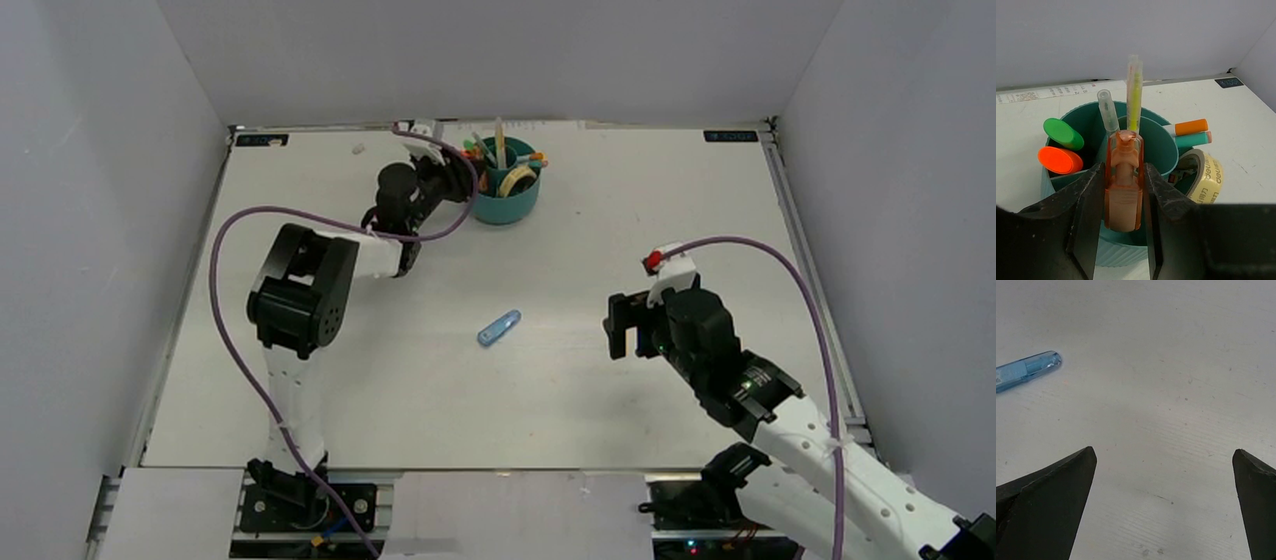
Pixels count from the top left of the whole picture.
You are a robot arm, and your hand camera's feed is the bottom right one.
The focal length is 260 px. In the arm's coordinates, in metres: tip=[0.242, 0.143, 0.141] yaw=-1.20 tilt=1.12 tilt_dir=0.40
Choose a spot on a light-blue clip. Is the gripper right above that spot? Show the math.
Light-blue clip: at (1022, 371)
Going straight down, the gripper lands at: (1174, 469)
Offset right in the image ≈ -0.169 m
Offset up in the image ≈ 0.104 m
Image right, in the arm's axes = (cos(yaw), sin(yaw)) = (cos(-1.20), sin(-1.20)) = (0.362, -0.932)
Image up, in the arm's axes = (-sin(yaw), cos(yaw)) = (0.932, 0.362)
Move = offset right × image right + offset up × image up = -0.169 × (0.362, -0.932) + 0.104 × (0.932, 0.362) = (0.036, 0.195) m
New position = tip + move = (0.242, 0.143) + (0.036, 0.195) = (0.278, 0.338) m
Distance to move = √(0.036² + 0.195²) = 0.198 m
Lined up (within 0.02 m)? 0.198 ≥ 0.02, so no
